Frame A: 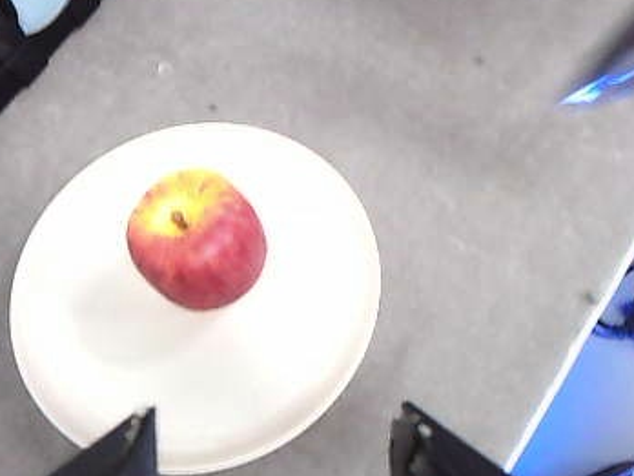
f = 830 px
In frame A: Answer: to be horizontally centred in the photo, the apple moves right.
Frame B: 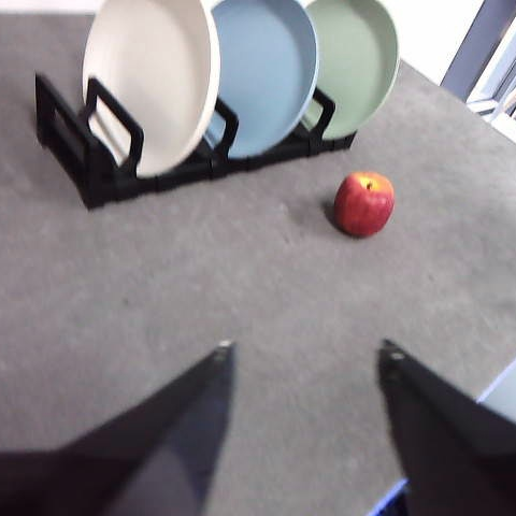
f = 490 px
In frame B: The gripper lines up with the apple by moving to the right.
